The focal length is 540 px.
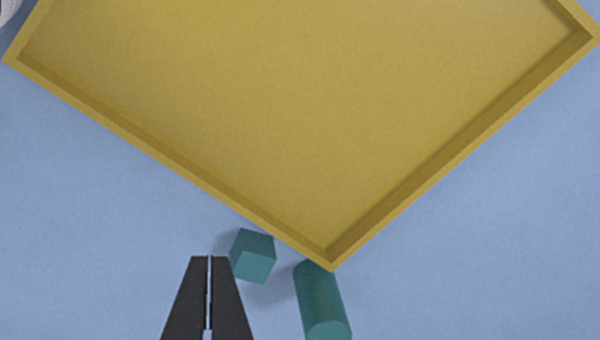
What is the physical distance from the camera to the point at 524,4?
0.979 ft

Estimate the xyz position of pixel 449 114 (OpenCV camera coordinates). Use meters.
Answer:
(0.084, -0.033, 0.327)

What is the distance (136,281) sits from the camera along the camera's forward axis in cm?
36.6

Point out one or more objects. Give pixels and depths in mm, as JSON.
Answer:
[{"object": "cylinder", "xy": [320, 307], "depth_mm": 338}, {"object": "tray", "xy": [300, 20], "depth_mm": 282}, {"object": "cube", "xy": [252, 256], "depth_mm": 338}]

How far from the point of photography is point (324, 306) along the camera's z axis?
33.9cm

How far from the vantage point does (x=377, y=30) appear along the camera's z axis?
0.959ft

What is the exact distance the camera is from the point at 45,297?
36.2 cm

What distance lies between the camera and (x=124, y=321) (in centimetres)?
38.4

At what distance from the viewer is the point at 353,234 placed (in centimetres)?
36.0

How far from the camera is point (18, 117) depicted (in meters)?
0.288

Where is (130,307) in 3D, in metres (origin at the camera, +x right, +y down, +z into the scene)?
(-0.122, 0.099, 0.378)
